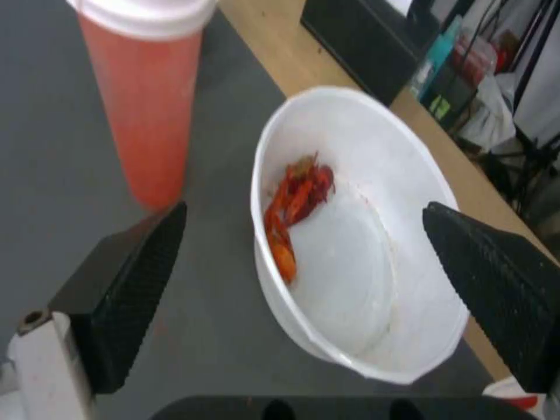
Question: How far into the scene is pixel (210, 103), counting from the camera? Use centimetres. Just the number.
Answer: 38.5

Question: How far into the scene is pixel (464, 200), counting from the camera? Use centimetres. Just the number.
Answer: 48.6

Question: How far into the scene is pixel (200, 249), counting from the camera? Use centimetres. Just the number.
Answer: 30.4

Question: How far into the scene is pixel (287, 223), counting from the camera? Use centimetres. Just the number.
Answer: 33.6

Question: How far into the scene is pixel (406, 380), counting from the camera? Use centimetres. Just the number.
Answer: 21.7

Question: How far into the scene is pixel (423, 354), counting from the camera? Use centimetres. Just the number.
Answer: 24.7

